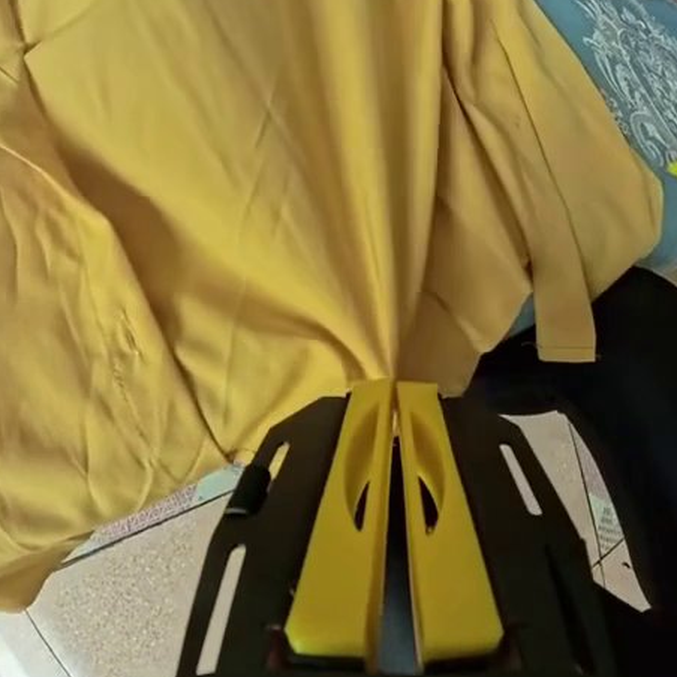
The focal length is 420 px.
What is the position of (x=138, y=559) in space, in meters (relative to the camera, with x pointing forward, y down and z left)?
(0.689, 0.402, 0.395)

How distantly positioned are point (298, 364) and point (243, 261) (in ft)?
0.203

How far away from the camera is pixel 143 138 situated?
0.208 meters

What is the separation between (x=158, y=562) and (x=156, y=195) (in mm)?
733

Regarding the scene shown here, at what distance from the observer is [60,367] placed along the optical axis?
7.84 inches

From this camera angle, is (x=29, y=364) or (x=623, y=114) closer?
(x=29, y=364)

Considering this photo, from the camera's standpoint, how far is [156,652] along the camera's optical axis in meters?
0.666

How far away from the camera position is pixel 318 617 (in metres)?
0.059

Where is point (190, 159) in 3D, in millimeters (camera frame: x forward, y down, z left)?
(211, -96, 79)

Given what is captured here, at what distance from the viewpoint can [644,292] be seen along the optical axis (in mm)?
302

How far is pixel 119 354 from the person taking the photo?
0.677ft

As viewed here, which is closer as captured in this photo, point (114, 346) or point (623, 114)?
point (114, 346)

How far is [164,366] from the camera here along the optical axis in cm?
20.9

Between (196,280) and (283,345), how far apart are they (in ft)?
0.189

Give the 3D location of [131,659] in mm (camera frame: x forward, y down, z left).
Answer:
(650, 630, 455)

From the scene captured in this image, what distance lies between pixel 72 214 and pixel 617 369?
0.397 metres

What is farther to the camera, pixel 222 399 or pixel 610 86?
pixel 610 86

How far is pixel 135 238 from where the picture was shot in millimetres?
214

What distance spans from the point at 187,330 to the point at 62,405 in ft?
0.261

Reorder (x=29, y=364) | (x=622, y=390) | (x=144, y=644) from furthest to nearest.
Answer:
1. (x=144, y=644)
2. (x=622, y=390)
3. (x=29, y=364)

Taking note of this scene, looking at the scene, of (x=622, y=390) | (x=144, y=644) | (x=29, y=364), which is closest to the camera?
(x=29, y=364)

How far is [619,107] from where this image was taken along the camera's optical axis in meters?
0.378
